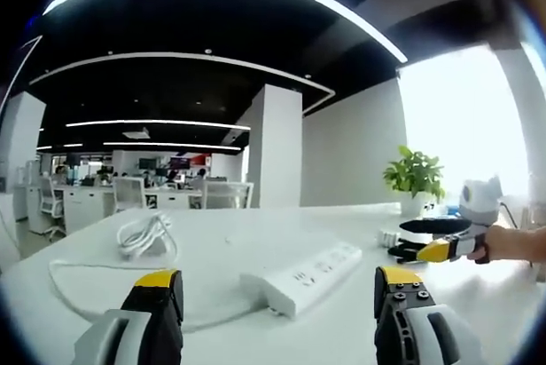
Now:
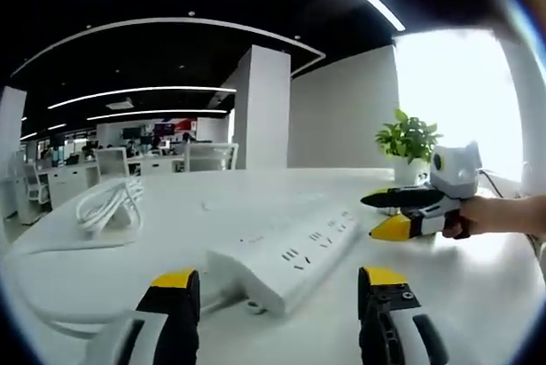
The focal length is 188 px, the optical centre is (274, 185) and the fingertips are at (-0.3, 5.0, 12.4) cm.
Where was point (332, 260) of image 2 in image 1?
[333, 281]
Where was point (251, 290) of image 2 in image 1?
[271, 299]
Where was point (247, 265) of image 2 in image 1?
[269, 280]
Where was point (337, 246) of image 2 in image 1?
[337, 271]
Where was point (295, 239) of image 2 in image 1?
[304, 266]
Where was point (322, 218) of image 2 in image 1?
[328, 251]
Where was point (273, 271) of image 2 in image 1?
[288, 285]
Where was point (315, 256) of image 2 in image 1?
[319, 278]
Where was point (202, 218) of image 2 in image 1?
[228, 250]
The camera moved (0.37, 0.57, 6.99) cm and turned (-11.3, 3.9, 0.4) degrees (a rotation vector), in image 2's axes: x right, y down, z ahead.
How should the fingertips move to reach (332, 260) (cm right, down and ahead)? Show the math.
Same point in image 1: (333, 281)
Lens distortion: too large to triangulate
Depth ≈ 17.8 cm
Right of the camera ≈ 6.1 cm
Down from the camera ≈ 7.9 cm
From the fingertips = (right, down, depth) - fingertips = (6.1, 7.9, 17.8) - (-0.3, 5.0, 12.4) = (6.4, 2.9, 5.4) cm
Between the fingers? no
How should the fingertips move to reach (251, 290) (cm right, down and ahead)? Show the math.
Same point in image 1: (271, 299)
Lens distortion: too large to triangulate
Depth ≈ 12.9 cm
Right of the camera ≈ -1.8 cm
Down from the camera ≈ 8.2 cm
From the fingertips = (right, down, depth) - fingertips = (-1.8, 8.2, 12.9) - (-0.3, 5.0, 12.4) = (-1.5, 3.2, 0.5) cm
Between the fingers? no
